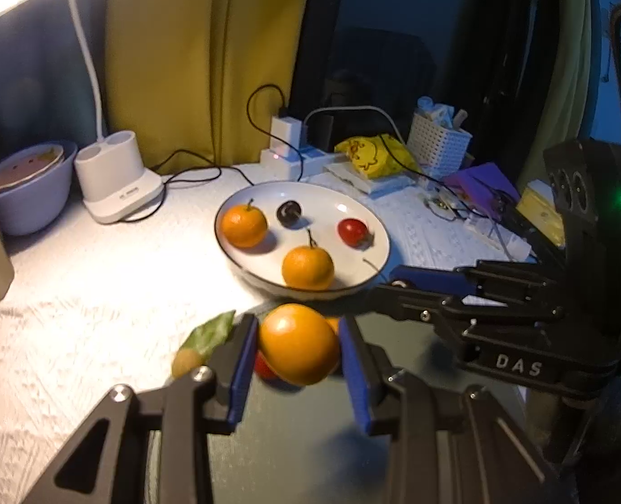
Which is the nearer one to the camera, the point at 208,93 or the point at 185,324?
the point at 185,324

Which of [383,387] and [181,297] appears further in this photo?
[181,297]

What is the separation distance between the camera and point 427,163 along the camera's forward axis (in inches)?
18.87

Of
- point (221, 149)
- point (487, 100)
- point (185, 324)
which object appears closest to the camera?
point (185, 324)

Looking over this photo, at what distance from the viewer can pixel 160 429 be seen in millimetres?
63

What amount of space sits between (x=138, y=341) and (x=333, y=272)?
16.5 centimetres

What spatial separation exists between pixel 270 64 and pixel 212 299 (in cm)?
31.5

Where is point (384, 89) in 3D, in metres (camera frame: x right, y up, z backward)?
(0.175, 0.377, -0.547)

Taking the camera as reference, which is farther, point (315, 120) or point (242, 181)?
point (315, 120)

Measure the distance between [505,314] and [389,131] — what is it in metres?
0.496

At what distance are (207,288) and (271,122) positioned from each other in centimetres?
28.3

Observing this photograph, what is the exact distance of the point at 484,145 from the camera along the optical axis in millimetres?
887

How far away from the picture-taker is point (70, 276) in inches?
7.52

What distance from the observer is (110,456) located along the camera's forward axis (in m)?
0.038

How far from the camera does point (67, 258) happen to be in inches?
8.09

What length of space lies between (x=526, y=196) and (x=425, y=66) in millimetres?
451

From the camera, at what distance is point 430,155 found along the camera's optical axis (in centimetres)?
46.9

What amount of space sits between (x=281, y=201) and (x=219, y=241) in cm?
11.8

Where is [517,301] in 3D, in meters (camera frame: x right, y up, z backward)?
(0.133, -0.031, -0.139)

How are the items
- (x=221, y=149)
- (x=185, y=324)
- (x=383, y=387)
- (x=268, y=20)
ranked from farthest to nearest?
(x=221, y=149), (x=268, y=20), (x=185, y=324), (x=383, y=387)

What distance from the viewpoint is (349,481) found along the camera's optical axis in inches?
4.96

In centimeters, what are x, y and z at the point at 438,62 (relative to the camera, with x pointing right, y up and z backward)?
(37.0, 53.6, -58.6)

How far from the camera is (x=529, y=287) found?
131 mm
